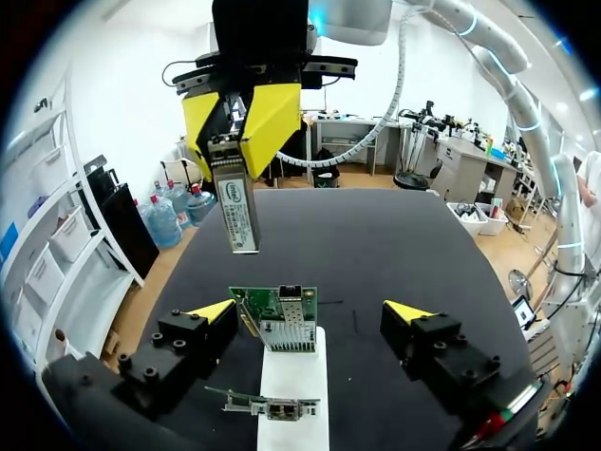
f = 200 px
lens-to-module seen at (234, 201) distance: 8 cm
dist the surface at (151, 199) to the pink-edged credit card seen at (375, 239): not in the image
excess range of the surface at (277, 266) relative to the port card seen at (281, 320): 19 cm
